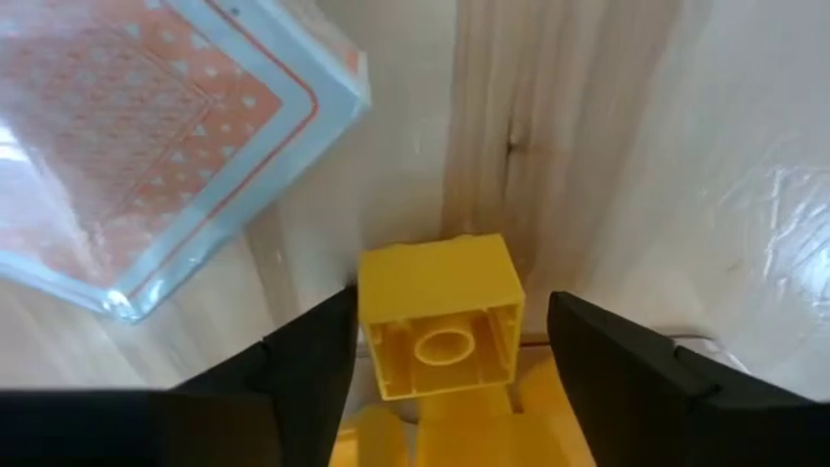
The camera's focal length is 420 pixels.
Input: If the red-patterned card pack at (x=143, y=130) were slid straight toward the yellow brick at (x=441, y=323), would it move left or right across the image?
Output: right
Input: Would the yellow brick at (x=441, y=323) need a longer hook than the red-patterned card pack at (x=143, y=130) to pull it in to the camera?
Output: yes
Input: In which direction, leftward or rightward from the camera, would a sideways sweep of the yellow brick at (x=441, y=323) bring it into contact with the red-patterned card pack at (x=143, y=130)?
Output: leftward
